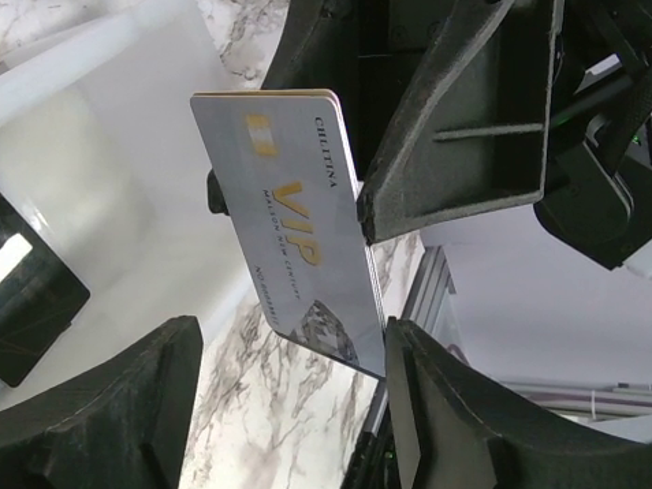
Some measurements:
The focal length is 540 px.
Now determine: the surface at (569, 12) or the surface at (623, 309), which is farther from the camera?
the surface at (623, 309)
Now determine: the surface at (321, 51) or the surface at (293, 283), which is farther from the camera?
the surface at (321, 51)
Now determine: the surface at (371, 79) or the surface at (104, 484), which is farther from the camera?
the surface at (371, 79)
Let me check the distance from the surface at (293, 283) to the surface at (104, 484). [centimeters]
9.0 cm
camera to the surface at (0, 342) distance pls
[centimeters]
21.3 cm
